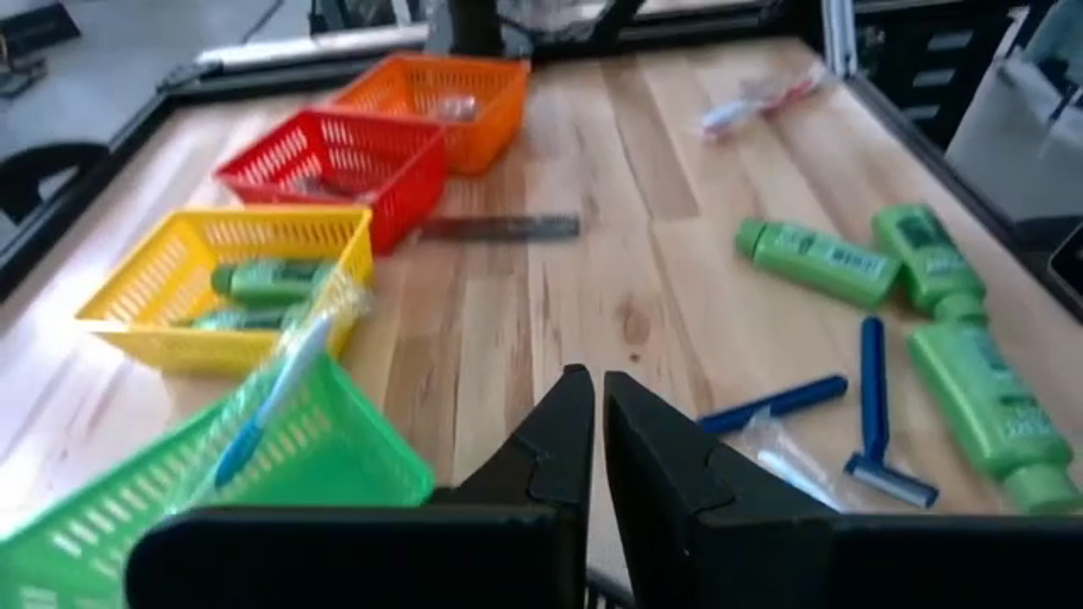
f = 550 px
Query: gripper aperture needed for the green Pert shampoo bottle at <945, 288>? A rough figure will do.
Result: I'd estimate 0.04 metres.
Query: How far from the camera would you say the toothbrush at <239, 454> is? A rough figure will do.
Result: Around 0.26 metres.
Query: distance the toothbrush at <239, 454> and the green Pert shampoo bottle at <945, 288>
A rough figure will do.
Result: Best guess: 0.39 metres.
